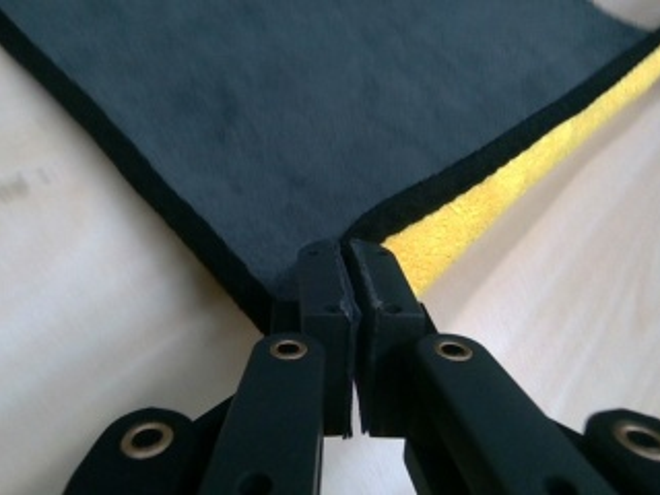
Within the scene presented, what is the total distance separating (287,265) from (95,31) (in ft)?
0.47

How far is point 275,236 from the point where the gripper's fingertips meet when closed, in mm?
64

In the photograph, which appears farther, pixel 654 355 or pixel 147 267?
pixel 654 355

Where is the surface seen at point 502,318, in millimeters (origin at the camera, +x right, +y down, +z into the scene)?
(68, 28, 182)

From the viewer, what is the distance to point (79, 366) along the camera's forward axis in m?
0.13

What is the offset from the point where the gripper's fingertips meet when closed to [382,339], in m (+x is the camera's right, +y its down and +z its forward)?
(0.007, 0.009, -0.033)

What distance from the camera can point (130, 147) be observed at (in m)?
0.17

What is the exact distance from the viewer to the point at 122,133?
0.574 ft

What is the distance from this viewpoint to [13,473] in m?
0.11

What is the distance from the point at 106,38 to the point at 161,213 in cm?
10.1

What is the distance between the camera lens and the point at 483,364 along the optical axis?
0.231 feet

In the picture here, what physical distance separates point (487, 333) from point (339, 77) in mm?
143

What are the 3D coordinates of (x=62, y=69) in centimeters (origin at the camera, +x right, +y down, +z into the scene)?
(-11.3, -7.6, 18.2)

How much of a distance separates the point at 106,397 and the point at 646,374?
0.20 meters

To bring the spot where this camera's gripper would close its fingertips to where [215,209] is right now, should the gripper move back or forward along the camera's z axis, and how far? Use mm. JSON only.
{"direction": "forward", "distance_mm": 57}

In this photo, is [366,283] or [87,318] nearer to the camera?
[366,283]

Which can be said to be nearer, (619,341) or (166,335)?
(166,335)

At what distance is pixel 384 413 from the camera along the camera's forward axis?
0.271ft

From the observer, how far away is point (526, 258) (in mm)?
203

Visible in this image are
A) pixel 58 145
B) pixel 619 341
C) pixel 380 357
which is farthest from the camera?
pixel 619 341

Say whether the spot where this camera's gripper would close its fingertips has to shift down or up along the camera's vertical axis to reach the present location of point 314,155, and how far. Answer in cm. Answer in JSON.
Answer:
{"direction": "up", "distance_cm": 4.8}

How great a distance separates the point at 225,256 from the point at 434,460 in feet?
0.34

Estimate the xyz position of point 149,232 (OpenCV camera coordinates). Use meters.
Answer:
(-0.065, -0.006, 0.157)

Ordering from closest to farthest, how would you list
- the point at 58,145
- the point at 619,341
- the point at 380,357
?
the point at 380,357 → the point at 58,145 → the point at 619,341

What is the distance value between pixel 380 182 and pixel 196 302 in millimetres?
97

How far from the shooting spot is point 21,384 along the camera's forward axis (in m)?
0.12

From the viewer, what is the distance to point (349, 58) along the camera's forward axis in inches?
9.45
